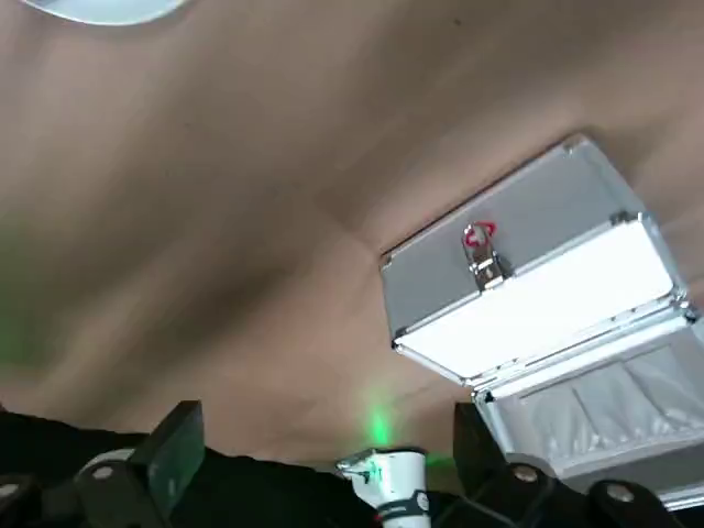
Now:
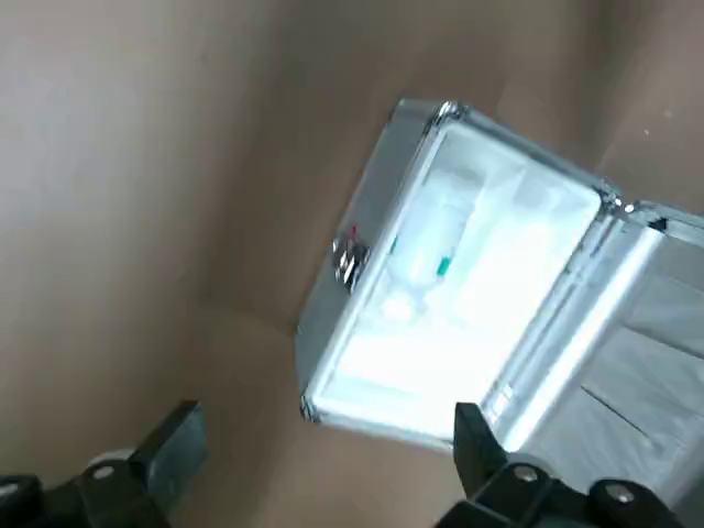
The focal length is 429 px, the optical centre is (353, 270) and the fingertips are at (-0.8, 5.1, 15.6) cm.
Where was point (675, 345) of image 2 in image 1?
[648, 396]
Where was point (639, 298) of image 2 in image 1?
[643, 354]
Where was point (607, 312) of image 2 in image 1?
[616, 350]
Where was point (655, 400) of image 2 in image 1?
[614, 419]
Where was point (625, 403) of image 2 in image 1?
[594, 409]
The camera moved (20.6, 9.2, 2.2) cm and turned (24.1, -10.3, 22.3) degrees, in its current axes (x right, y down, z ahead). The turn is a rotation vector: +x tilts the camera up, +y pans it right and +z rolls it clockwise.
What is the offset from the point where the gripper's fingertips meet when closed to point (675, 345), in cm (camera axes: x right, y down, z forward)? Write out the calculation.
Same point in image 1: (648, 396)
Lens distortion: small
Corrected for the turn = (648, 396) rotated by (-24.1, 10.3, -22.3) degrees = (940, 470)
Shift in x = 940 - 675 = 265 px
Pixels from centre = 940 - 353 = 587 px
Depth = (focal length * move right - pixels from centre * move ahead) / shift = (429 * 20.6 - 587 * 2.2) / 265 = (8837.4 - 1291.4) / 265 = 7546 / 265 = 28.5 cm
Right of the camera ~ 21.7 cm
Down from the camera ~ 5.1 cm
From the fingertips = (right, down, depth) - fingertips = (21.7, 5.1, 28.5) - (-0.8, 5.1, 15.6) = (22.5, 0.0, 12.9) cm
If I closed now, would that point be between the fingertips? no
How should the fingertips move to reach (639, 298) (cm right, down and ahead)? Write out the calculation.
Same point in image 1: (643, 354)
Lens distortion: small
Corrected for the turn = (643, 354) rotated by (-24.1, 10.3, -22.3) degrees = (882, 415)
Shift in x = 882 - 639 = 243 px
Pixels from centre = 882 - 353 = 529 px
Depth = (focal length * move right - pixels from centre * move ahead) / shift = (429 * 20.6 - 529 * 2.2) / 243 = (8837.4 - 1163.8) / 243 = 7673.6 / 243 = 31.6 cm
Right of the camera ~ 21.3 cm
Down from the camera ~ 2.1 cm
From the fingertips = (right, down, depth) - fingertips = (21.3, 2.1, 31.6) - (-0.8, 5.1, 15.6) = (22.1, -3.0, 16.0) cm
If I closed now, would that point be between the fingertips? no
